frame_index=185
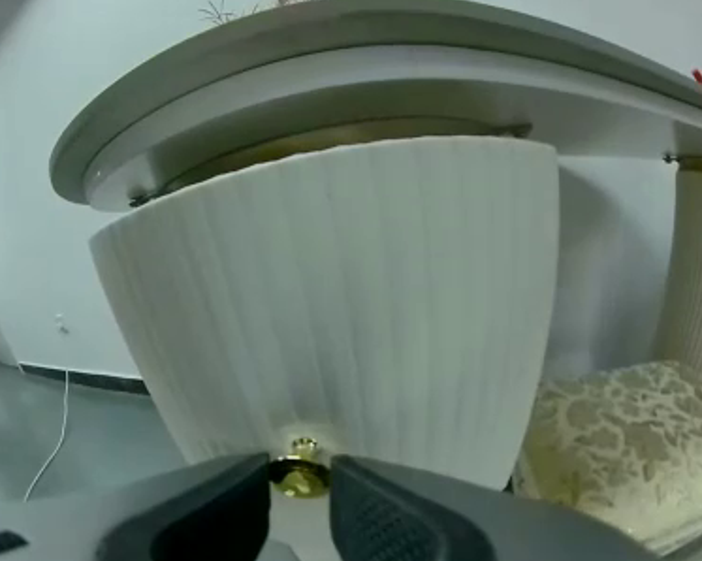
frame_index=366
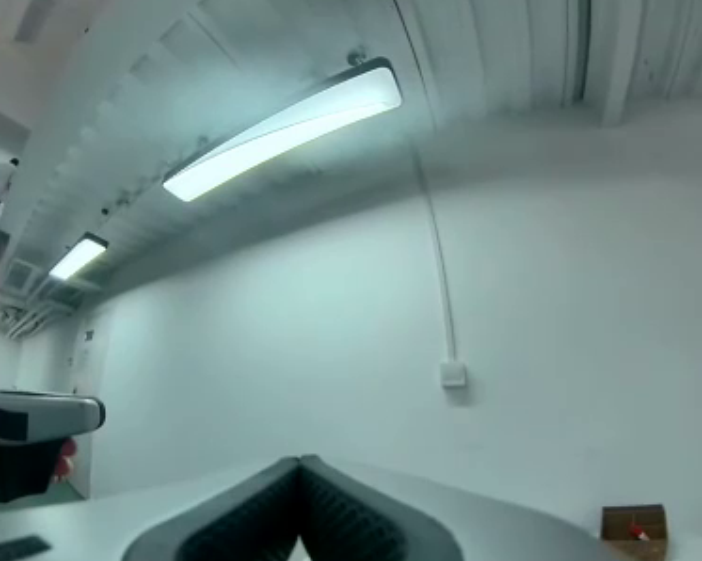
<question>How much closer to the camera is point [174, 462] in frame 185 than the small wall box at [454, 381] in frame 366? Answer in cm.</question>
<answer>28</answer>
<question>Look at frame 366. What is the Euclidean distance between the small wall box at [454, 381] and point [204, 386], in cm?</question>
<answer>138</answer>
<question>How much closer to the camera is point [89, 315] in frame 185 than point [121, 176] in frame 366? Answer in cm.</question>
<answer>56</answer>
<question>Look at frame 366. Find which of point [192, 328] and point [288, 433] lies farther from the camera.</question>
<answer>point [192, 328]</answer>
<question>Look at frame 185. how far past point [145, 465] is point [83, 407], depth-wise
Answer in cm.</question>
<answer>25</answer>
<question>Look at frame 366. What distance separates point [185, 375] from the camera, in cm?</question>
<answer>158</answer>
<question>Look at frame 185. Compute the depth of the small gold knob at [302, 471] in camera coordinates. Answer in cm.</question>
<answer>9</answer>
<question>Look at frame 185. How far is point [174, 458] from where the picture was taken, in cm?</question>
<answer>75</answer>
